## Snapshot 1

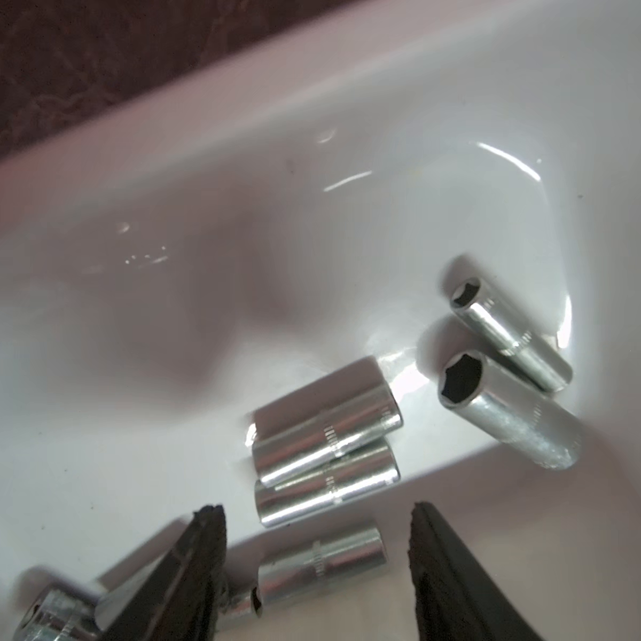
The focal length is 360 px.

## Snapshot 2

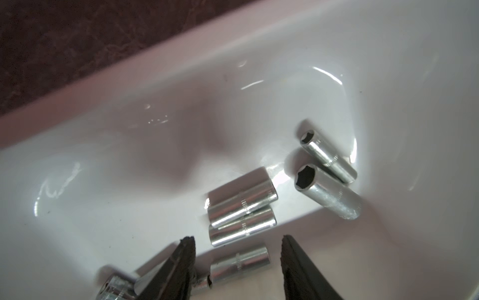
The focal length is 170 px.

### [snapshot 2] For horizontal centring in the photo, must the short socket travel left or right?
left

